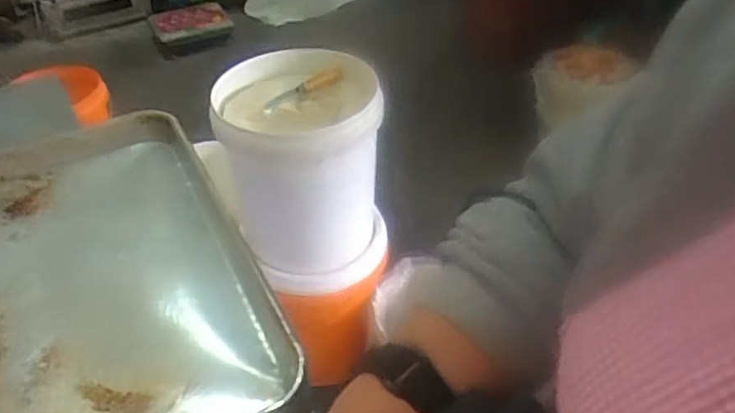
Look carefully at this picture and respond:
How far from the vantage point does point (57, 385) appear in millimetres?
451

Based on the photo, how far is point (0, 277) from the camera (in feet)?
1.71

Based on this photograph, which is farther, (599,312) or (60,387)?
(60,387)

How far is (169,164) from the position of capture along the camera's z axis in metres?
0.65

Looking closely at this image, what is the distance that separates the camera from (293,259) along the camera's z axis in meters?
1.29

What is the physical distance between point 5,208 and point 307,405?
37.7cm

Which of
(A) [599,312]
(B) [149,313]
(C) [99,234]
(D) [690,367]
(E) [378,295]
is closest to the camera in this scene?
(D) [690,367]

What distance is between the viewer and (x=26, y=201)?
604 mm

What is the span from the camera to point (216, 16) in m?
2.74

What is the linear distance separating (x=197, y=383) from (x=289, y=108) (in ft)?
2.52

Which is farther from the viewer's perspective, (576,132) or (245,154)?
(245,154)

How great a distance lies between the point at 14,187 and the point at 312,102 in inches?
25.42

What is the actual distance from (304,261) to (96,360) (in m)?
0.85

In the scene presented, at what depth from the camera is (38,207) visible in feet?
1.97

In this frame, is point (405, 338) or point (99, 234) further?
point (405, 338)

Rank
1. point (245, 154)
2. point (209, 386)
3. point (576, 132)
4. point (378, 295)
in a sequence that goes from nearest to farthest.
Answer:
point (576, 132) < point (209, 386) < point (245, 154) < point (378, 295)

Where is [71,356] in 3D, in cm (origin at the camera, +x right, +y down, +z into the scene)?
(-22.2, 11.2, 47.2)

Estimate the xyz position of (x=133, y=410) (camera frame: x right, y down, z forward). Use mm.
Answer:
(-159, 139, 435)

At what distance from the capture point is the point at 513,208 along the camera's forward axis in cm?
40.2

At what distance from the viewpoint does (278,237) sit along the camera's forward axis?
1250 millimetres

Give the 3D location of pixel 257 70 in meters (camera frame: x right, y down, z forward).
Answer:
(-0.214, -0.264, 1.220)

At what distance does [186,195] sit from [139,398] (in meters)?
0.23

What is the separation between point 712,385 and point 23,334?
464 mm
